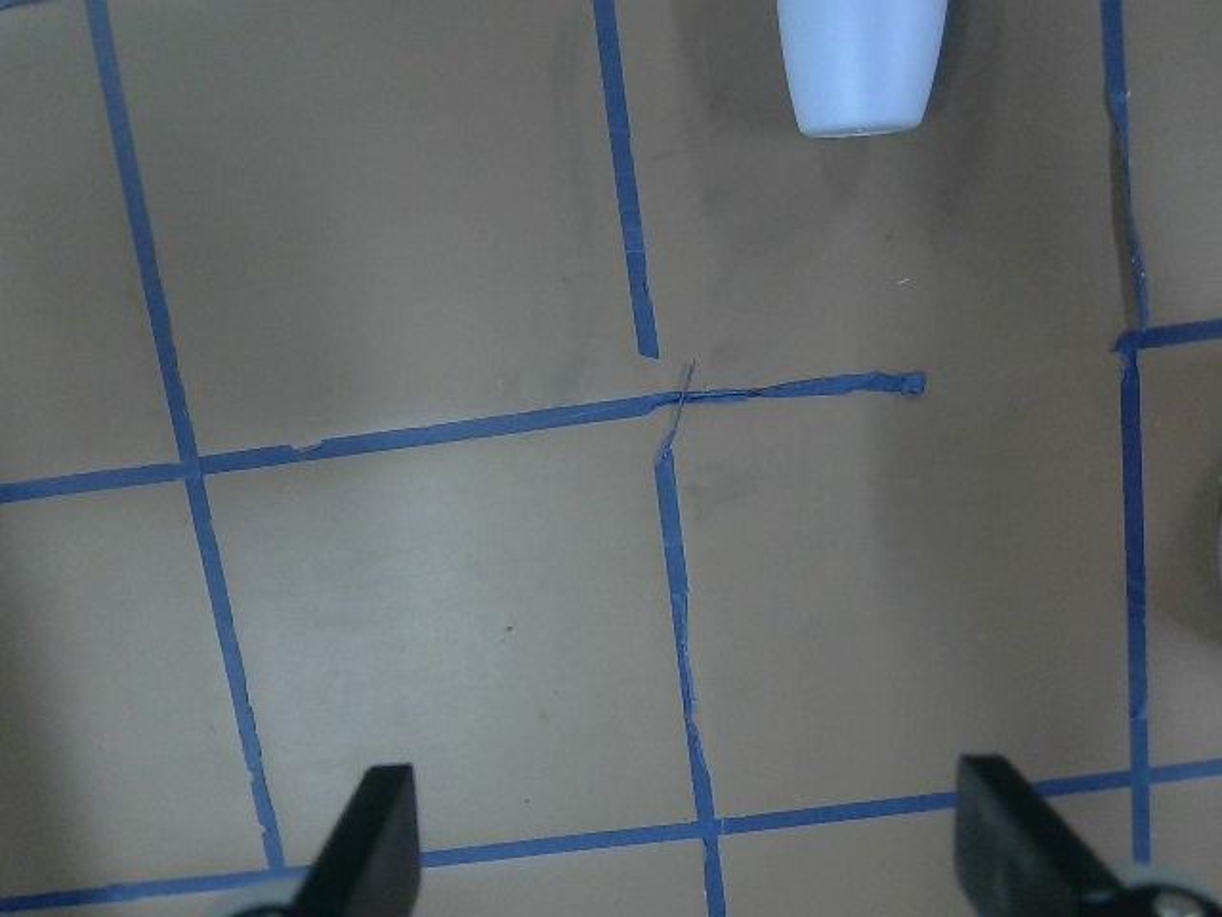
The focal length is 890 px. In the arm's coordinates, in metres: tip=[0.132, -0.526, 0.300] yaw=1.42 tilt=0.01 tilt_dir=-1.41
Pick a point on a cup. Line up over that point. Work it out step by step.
Cup: at (863, 60)
Spot straight below the gripper: (651, 510)
Error right in the image ≈ 0.089 m
Error up in the image ≈ 0.196 m
Image right, in the arm's axes = (cos(yaw), sin(yaw)) = (cos(1.42), sin(1.42)) = (0.150, 0.989)
Image up, in the arm's axes = (-sin(yaw), cos(yaw)) = (-0.989, 0.150)
Move = error right × image right + error up × image up = 0.089 × (0.150, 0.989) + 0.196 × (-0.989, 0.150) = (-0.180, 0.117) m
Target = tip + move = (0.132, -0.526) + (-0.180, 0.117) = (-0.048, -0.409) m
Length of the move = √((-0.180)² + 0.117²) = 0.215 m
Already lined up (within 0.02 m)? 0.215 ≥ 0.02, so no
